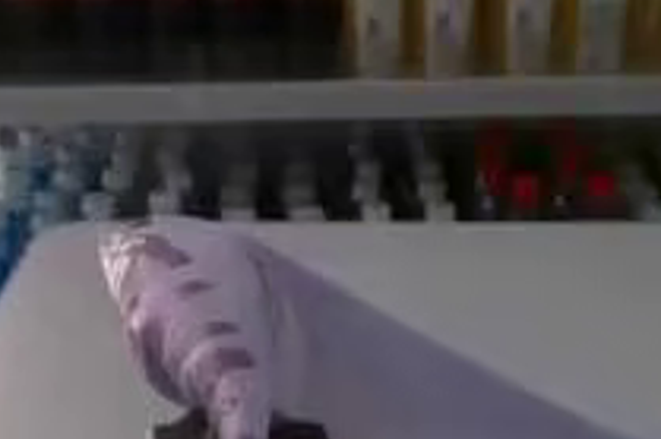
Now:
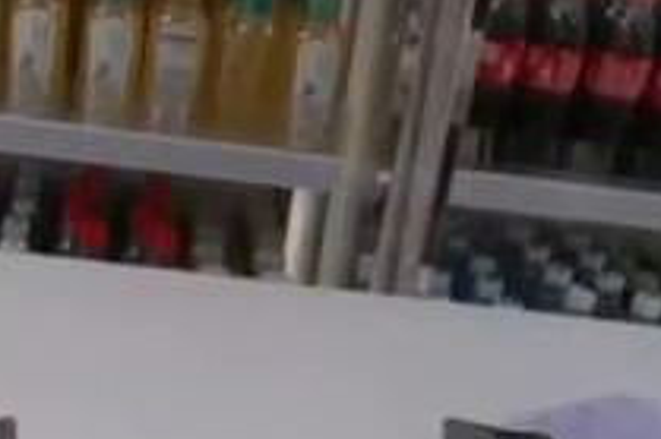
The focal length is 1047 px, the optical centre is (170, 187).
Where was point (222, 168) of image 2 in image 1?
[655, 103]
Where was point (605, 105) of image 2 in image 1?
out of view
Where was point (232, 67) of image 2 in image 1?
out of view
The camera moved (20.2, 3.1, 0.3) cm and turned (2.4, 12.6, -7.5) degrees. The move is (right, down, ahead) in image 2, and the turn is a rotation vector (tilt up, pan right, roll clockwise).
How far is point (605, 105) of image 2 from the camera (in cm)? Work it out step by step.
In image 1: out of view, so can't triangulate
Depth: about 112.6 cm
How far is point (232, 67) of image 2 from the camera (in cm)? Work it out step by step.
In image 1: out of view, so can't triangulate
Depth: about 110.0 cm
